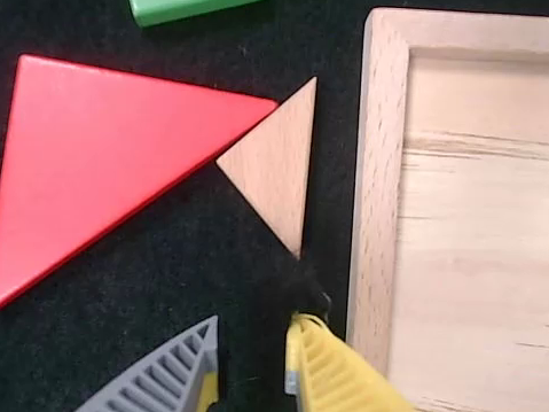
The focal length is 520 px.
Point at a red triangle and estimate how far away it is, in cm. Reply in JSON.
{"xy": [92, 169], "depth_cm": 13.2}
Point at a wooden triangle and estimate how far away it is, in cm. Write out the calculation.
Position in the image: (275, 176)
Opposite edges: (218, 158), (308, 167)
Apparent size = √((308 − 218)² + (167 − 158)²) = 90 px
Physical size ≈ 2.4 cm
Distance = focal length × physical size / apparent size = 520 × 2.4 / 90 = 13.9 cm
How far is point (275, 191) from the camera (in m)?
0.136
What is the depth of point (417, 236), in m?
0.144
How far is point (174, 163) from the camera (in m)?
0.133
